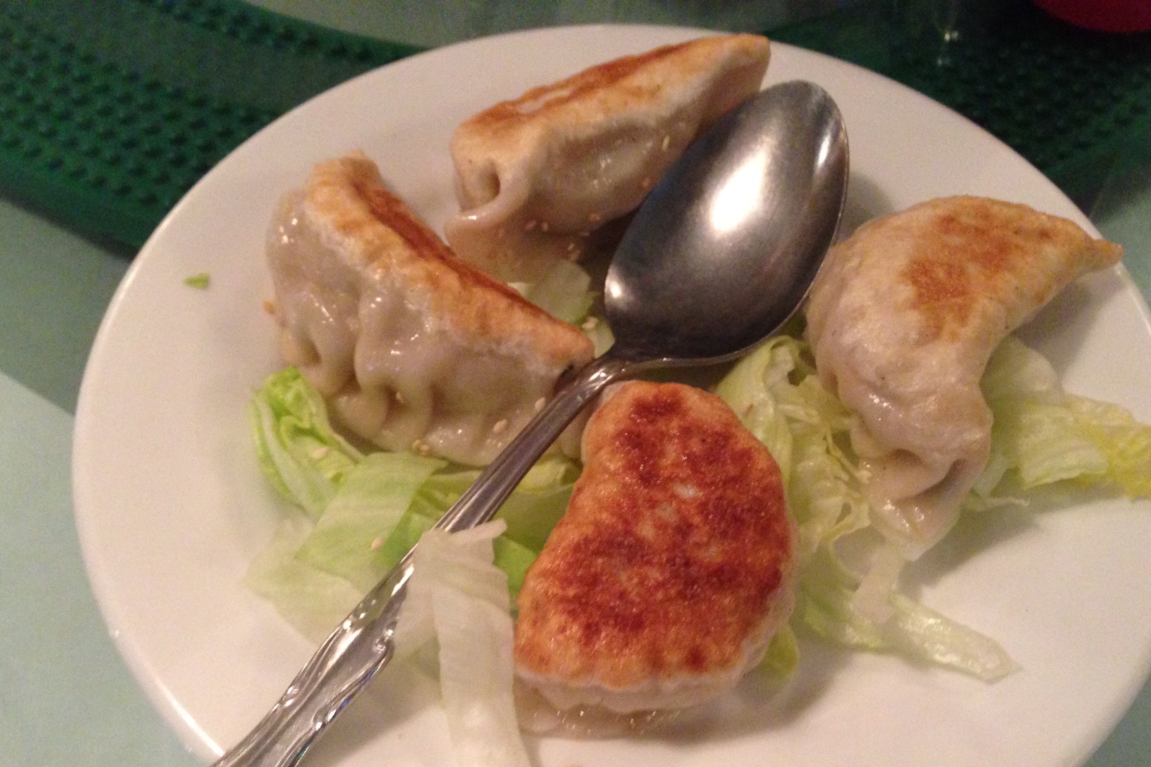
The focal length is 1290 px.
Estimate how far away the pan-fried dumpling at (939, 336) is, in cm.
25.2
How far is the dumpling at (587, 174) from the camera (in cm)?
28.1
